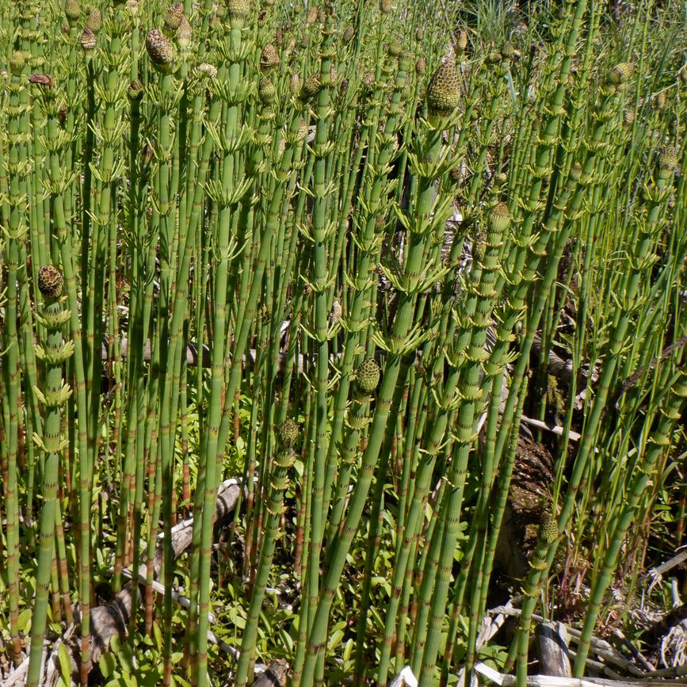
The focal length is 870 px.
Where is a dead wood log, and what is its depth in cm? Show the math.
Location: (124, 598)
Edge pixels: (91, 660), (238, 478)
Apparent size = sqrt((238 - 91)^2 + (660 - 478)^2) = 234 px
Physical size ≈ 31.1 cm
Depth = focal length * physical size / apparent size = 870 * 31.1 / 234 = 115.6 cm
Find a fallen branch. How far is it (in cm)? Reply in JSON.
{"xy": [570, 682], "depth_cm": 97.1}
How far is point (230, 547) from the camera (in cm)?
128.9
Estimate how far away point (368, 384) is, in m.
0.75
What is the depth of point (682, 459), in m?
1.39
